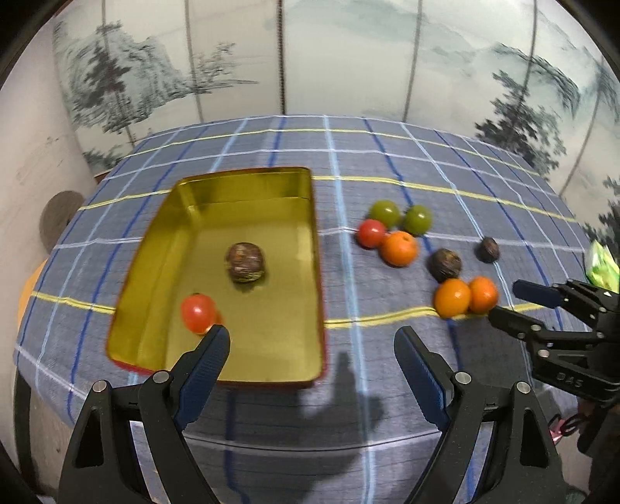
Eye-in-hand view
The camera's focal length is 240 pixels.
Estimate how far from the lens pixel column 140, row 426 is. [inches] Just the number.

5

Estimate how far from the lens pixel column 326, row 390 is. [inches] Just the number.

7

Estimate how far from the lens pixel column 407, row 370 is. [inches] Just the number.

4

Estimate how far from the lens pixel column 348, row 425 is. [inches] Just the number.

6

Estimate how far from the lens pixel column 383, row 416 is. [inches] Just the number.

6

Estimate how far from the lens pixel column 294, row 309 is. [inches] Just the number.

8

